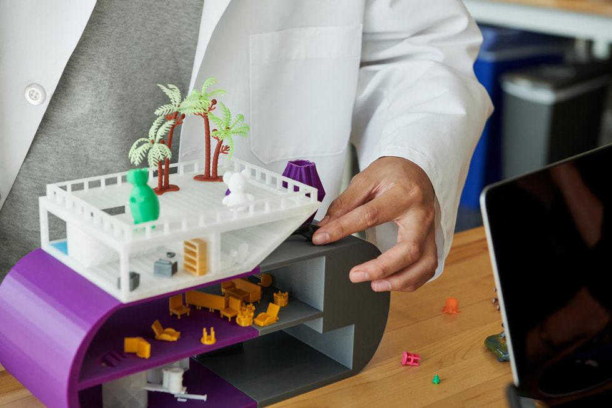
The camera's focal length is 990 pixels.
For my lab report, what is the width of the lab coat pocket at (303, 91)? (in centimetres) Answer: approx. 12.4 cm
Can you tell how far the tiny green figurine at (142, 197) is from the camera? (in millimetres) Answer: approx. 792 mm
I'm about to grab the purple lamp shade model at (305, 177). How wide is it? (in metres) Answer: approx. 0.044 m
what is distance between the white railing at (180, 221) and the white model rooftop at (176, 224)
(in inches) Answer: approx. 0.2 in
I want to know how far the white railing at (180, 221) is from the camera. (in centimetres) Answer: approx. 79.2 cm
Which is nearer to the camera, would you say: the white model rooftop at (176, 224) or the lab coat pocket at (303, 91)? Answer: the white model rooftop
